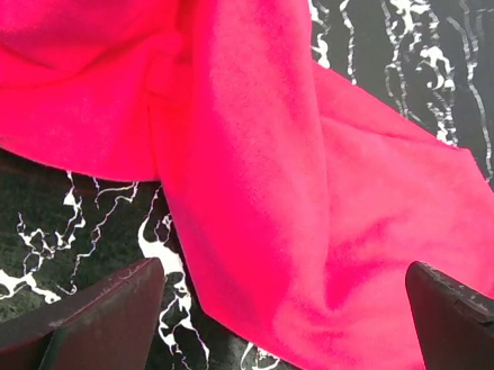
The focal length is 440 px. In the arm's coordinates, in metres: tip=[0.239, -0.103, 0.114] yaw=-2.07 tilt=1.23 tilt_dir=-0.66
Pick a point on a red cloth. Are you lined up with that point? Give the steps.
Red cloth: at (117, 61)
Spot straight below the gripper: (208, 307)
Offset right in the image ≈ -0.064 m
Offset up in the image ≈ 0.109 m
Image right, in the arm's axes = (cos(yaw), sin(yaw)) = (cos(-2.07), sin(-2.07)) = (-0.479, -0.878)
Image up, in the arm's axes = (-sin(yaw), cos(yaw)) = (0.878, -0.479)
Move = offset right × image right + offset up × image up = -0.064 × (-0.479, -0.878) + 0.109 × (0.878, -0.479) = (0.126, 0.004) m
New position = tip + move = (0.239, -0.103) + (0.126, 0.004) = (0.365, -0.099) m
Distance to move = √(0.126² + 0.004²) = 0.126 m
Lined up (within 0.02 m)? 0.126 ≥ 0.02, so no
